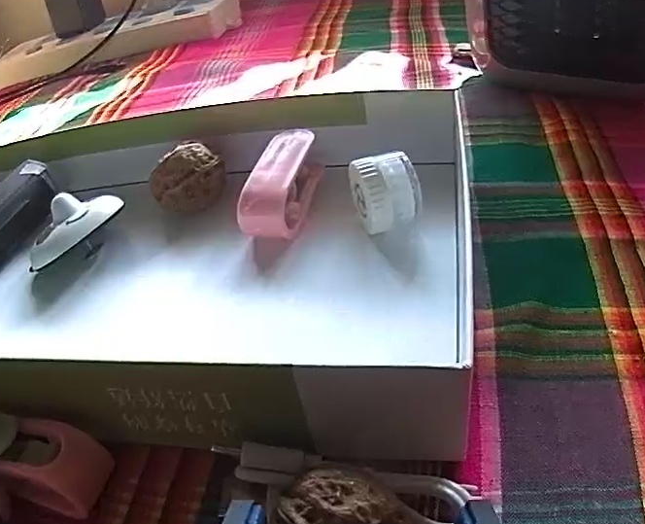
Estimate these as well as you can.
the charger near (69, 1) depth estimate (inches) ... 19.1
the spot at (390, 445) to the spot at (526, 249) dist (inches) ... 3.8
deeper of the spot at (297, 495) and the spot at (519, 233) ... spot at (519, 233)
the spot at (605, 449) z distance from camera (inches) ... 5.3
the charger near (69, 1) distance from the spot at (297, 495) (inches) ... 20.8
